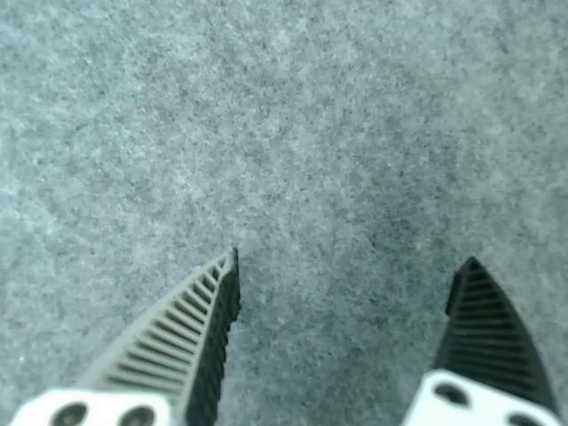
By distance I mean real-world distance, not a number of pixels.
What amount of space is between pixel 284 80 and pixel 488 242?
0.097 metres

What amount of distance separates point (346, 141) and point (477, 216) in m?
0.057

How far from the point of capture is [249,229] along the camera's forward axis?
140mm

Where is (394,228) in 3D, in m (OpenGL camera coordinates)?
(0.043, -0.007, -0.147)

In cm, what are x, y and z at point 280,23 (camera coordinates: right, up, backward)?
(0.1, 6.4, -13.8)

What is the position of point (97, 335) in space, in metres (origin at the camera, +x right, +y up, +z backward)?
(-0.060, -0.042, -0.135)

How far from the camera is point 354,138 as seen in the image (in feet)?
0.472

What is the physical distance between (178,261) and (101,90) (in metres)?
0.061

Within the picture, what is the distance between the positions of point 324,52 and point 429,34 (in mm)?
39

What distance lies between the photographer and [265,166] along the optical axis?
0.140 m

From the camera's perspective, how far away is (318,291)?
144 mm

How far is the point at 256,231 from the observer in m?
0.140

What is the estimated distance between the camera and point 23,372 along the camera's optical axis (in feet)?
0.432

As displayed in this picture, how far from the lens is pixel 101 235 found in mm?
133

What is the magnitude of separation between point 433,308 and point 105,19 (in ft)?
0.495

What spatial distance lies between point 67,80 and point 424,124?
122 mm

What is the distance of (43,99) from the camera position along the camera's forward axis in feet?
0.423

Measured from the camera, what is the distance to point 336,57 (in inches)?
5.58
